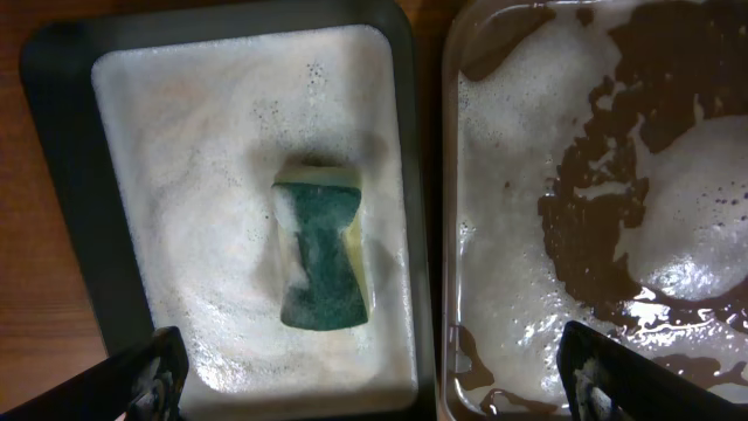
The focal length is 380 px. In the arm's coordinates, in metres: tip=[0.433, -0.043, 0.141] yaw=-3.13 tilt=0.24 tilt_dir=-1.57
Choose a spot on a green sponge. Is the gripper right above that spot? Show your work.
Green sponge: pixel (316, 191)
Going straight down, the gripper lands at: (372, 215)
Error right in the image: about -0.030 m
Error up in the image: about 0.019 m
Image right, in the arm's axes = (cos(yaw), sin(yaw)) = (cos(-3.13), sin(-3.13)) = (-1.000, -0.012)
Image up, in the arm's axes = (-sin(yaw), cos(yaw)) = (0.012, -1.000)
Move = error right * image right + error up * image up = -0.030 * (-1.000, -0.012) + 0.019 * (0.012, -1.000) = (0.030, -0.019) m
Target = tip + move = (0.433, -0.043) + (0.030, -0.019) = (0.463, -0.062) m
Length of the move = sqrt(0.030^2 + (-0.019)^2) = 0.036 m
Lined up (within 0.02 m)? 0.036 >= 0.02, so no
